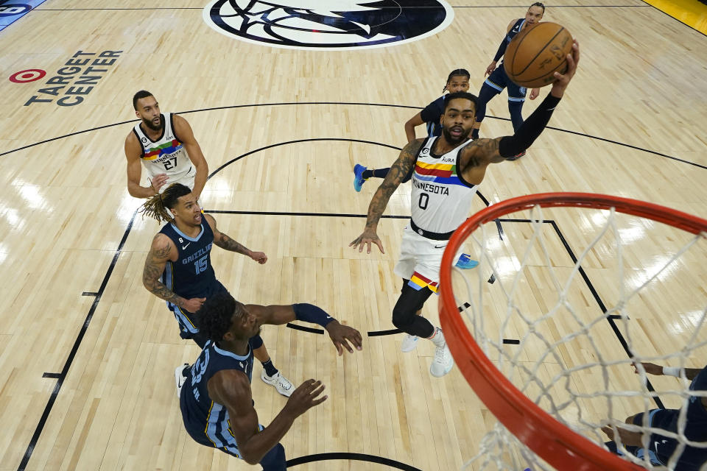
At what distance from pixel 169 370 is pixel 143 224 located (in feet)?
6.30

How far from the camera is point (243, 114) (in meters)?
6.77

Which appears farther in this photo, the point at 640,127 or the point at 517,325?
the point at 640,127

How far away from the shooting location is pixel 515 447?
7.34ft

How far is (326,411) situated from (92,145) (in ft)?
15.9

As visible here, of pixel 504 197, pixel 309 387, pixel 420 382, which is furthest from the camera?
pixel 504 197

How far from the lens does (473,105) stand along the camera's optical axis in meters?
2.92

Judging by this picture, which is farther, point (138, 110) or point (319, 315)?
point (138, 110)

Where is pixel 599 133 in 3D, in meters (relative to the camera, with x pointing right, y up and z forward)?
(3.47, 1.44, 6.52)

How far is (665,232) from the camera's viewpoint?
4840mm

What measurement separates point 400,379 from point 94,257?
310 centimetres

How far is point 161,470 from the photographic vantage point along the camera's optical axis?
2.91 m

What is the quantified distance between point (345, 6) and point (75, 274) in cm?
886

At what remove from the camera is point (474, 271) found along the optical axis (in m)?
4.33

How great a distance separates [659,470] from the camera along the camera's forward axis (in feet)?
6.04

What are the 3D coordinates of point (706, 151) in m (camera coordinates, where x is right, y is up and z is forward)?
(4.70, 1.11, 6.16)

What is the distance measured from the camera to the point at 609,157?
237 inches

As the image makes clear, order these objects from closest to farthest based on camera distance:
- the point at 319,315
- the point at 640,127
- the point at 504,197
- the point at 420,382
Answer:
the point at 319,315 < the point at 420,382 < the point at 504,197 < the point at 640,127

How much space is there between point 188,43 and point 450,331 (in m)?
9.09

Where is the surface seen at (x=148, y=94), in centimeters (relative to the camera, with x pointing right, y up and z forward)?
(-168, 116, 380)

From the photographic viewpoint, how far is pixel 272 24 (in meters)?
9.76

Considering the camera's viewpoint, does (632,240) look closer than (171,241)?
No

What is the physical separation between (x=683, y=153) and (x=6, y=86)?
32.8ft
